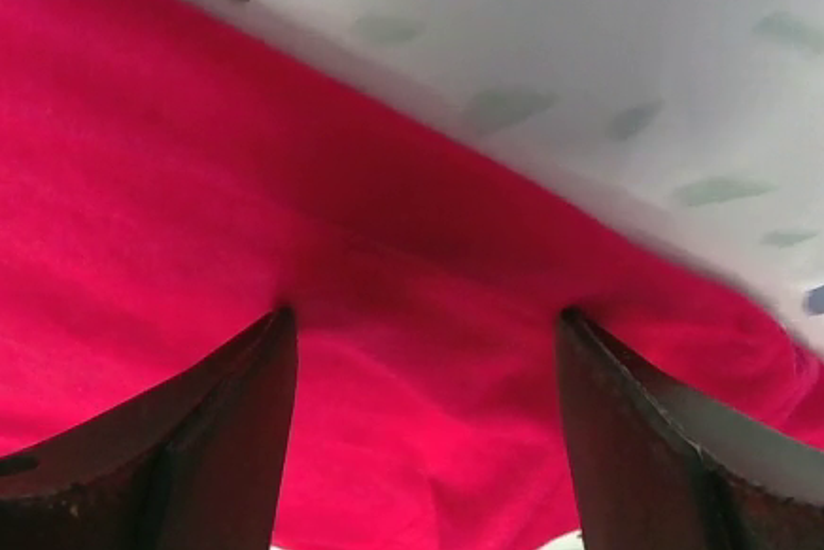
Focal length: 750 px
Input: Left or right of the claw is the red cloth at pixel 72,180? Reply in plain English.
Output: To line up with the red cloth at pixel 72,180, the gripper must shift left.
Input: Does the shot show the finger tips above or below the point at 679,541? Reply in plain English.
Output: The finger tips appear above the point at 679,541 in the shot.
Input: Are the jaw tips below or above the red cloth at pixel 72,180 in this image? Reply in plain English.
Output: The jaw tips appear below the red cloth at pixel 72,180 in the image.
